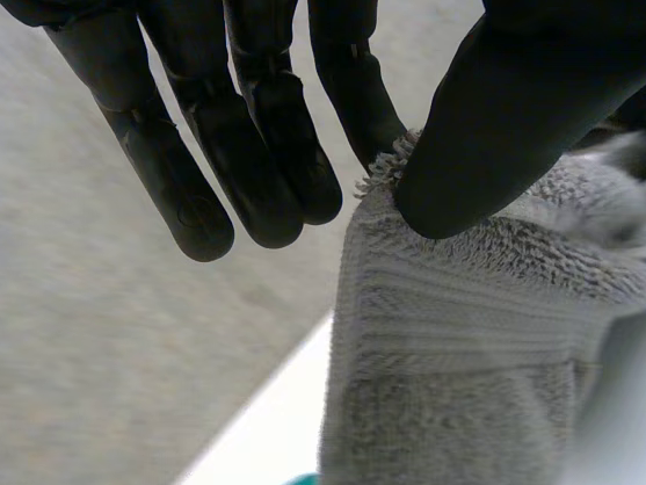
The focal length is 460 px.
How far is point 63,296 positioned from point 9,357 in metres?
0.092

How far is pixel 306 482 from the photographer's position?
1.251 ft

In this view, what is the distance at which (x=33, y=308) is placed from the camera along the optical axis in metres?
0.567

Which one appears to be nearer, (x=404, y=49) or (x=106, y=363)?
(x=106, y=363)

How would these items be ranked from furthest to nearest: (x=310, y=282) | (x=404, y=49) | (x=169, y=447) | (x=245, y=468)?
1. (x=404, y=49)
2. (x=310, y=282)
3. (x=169, y=447)
4. (x=245, y=468)

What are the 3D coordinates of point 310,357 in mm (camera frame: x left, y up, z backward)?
(18, -168, -660)

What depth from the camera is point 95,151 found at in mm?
620

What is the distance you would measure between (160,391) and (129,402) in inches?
1.62

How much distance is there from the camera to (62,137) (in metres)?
0.603

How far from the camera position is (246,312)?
0.691m

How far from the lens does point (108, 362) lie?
598 mm

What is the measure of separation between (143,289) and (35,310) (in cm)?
13.0

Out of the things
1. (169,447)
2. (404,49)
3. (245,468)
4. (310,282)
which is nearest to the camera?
(245,468)

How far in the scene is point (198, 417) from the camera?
643mm

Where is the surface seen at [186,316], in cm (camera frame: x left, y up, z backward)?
(19.6, -10.6, -65.0)

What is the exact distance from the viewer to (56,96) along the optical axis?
605 millimetres

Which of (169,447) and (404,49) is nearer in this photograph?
(169,447)

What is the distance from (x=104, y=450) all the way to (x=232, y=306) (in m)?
0.250

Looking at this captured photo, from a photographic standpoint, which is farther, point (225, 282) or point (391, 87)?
point (391, 87)

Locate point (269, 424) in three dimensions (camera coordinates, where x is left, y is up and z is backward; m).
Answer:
(0.068, -0.232, -0.576)

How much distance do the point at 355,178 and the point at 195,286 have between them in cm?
33.4

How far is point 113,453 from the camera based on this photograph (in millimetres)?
588

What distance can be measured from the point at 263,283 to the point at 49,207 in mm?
309
